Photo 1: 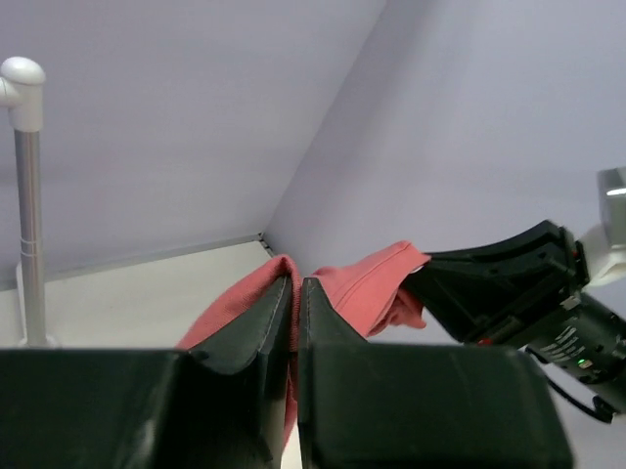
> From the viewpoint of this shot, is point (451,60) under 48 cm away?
No.
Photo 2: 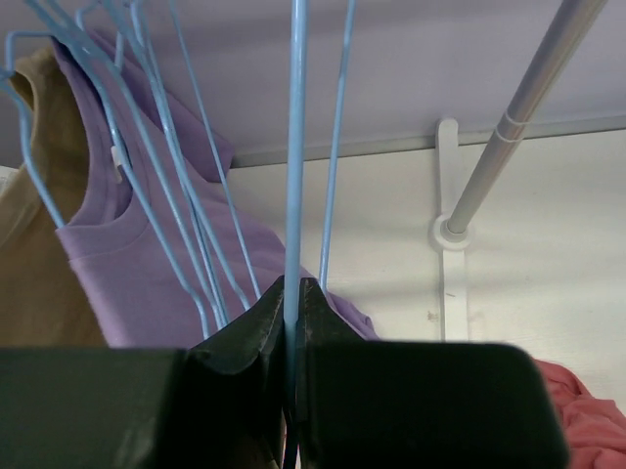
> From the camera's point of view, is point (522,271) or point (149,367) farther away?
Point (522,271).
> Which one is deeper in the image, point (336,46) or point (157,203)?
Point (336,46).
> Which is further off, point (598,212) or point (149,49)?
Point (598,212).
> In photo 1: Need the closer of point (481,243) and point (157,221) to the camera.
Point (481,243).
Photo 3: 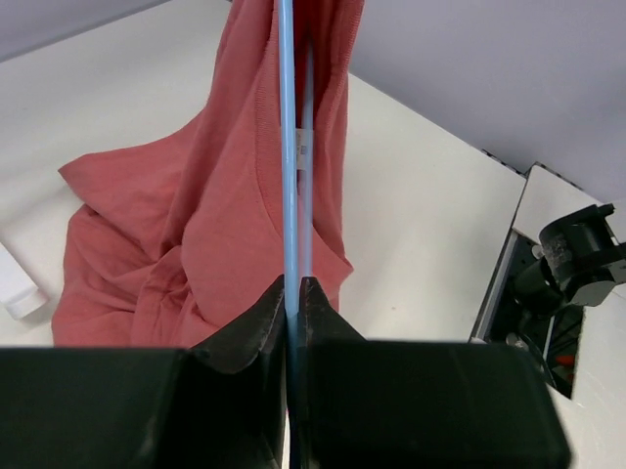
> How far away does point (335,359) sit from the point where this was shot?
3.4 cm.
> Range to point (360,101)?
65.2 cm.
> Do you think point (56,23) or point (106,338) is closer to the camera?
Point (106,338).
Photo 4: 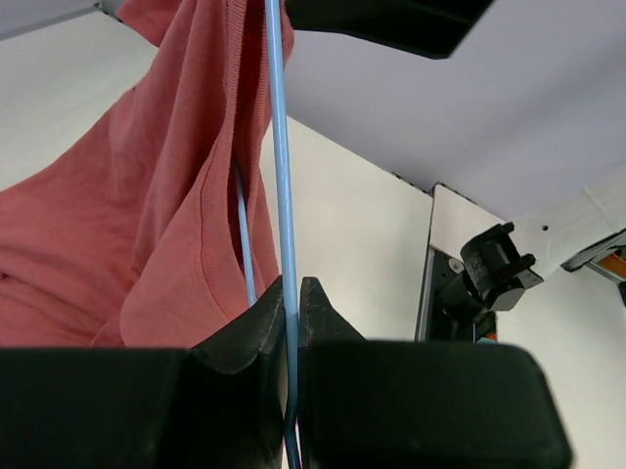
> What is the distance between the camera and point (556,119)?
62.1 cm.
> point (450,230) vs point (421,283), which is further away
Point (450,230).
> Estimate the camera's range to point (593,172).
65.7 cm.
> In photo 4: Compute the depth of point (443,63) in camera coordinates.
61.4 cm.
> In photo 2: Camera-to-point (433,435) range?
3.0 cm.
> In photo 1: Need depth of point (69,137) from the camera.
59.1 cm.
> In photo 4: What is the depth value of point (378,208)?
63.8 cm.
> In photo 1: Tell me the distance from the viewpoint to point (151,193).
77.3 cm.
